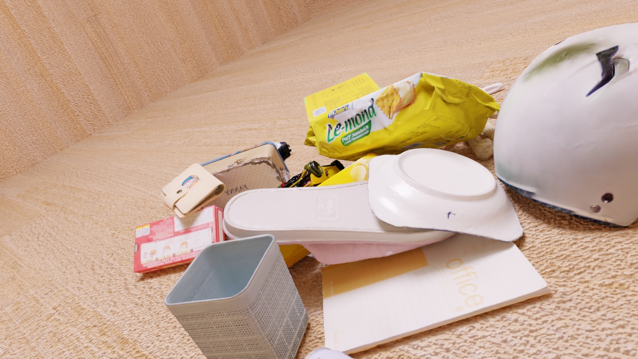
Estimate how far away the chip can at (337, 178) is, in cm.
60.5
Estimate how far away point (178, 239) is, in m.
0.693
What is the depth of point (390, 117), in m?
0.619
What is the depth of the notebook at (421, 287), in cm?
46.9
